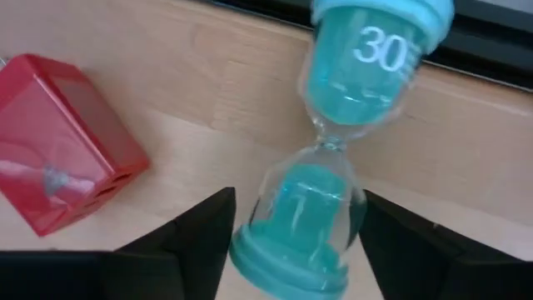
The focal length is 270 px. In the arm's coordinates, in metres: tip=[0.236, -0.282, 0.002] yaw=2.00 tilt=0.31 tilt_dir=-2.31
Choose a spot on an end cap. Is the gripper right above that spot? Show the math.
End cap: pixel (282, 262)
Where the gripper would land: (293, 199)
Gap right in the picture ~ -0.003 m
Gap up in the picture ~ -0.013 m
Picture right, in the arm's axes = (cos(yaw), sin(yaw)) = (cos(2.00), sin(2.00)) = (-0.416, 0.909)
Picture up, in the arm's axes = (-sin(yaw), cos(yaw)) = (-0.909, -0.416)
Move = gap right * picture right + gap up * picture up = -0.003 * (-0.416, 0.909) + (-0.013) * (-0.909, -0.416) = (0.013, 0.003) m
New position = tip + move = (0.236, -0.282) + (0.013, 0.003) = (0.249, -0.279) m
Distance to move = sqrt(0.013**2 + 0.003**2) = 0.013 m
Lined up (within 0.02 m)? 0.013 < 0.02, so yes
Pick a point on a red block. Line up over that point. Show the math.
Red block: pixel (59, 150)
Where the gripper would land: (293, 199)
Gap right in the picture ~ -0.084 m
Gap up in the picture ~ 0.021 m
Picture right, in the arm's axes = (cos(yaw), sin(yaw)) = (cos(2.00), sin(2.00)) = (-0.416, 0.909)
Picture up, in the arm's axes = (-sin(yaw), cos(yaw)) = (-0.909, -0.416)
Move = gap right * picture right + gap up * picture up = -0.084 * (-0.416, 0.909) + 0.021 * (-0.909, -0.416) = (0.016, -0.085) m
New position = tip + move = (0.236, -0.282) + (0.016, -0.085) = (0.252, -0.367) m
Distance to move = sqrt(0.016**2 + (-0.085)**2) = 0.086 m
Lined up already (within 0.02 m)? 0.086 >= 0.02, so no
